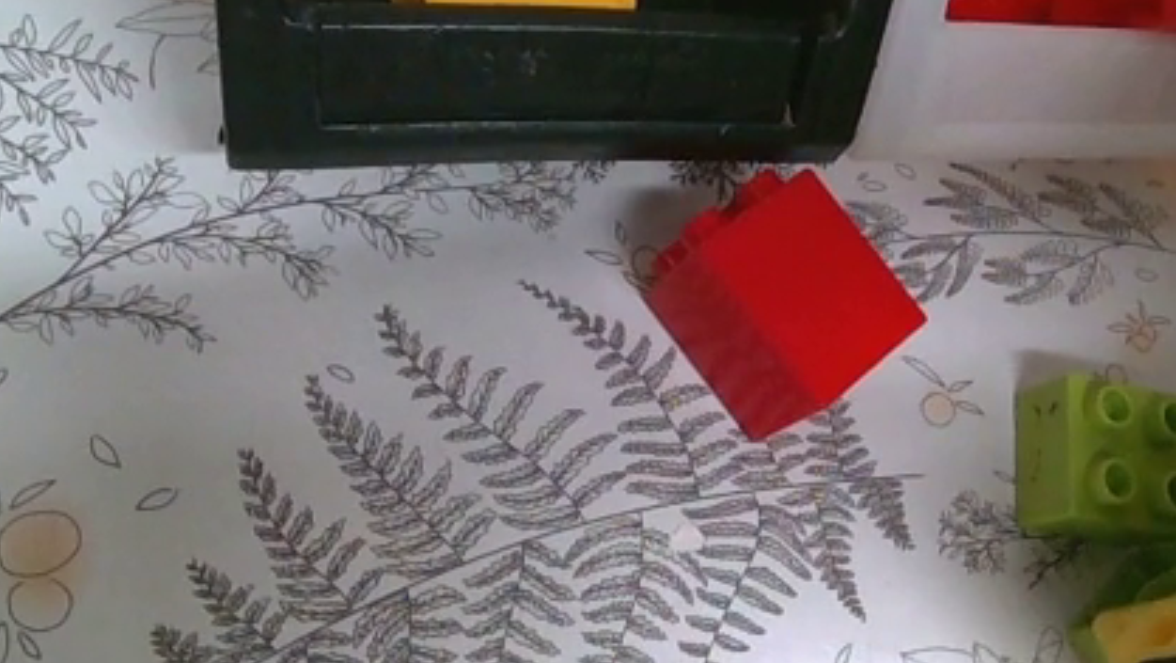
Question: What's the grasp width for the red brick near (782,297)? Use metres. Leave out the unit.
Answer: 0.043

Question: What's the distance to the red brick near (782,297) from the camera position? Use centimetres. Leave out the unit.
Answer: 20.5

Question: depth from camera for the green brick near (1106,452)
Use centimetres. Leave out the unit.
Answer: 23.2

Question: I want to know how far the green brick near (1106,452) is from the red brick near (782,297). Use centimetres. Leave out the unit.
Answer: 8.4

